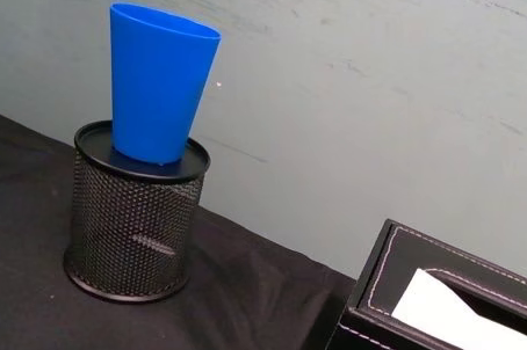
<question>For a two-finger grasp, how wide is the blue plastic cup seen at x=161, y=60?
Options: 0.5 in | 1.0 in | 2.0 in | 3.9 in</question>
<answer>2.0 in</answer>
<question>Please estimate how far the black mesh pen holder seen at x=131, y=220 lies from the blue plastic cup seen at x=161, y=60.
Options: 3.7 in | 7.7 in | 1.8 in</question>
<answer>3.7 in</answer>
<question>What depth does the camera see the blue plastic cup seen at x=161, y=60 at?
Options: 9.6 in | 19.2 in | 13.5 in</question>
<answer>9.6 in</answer>
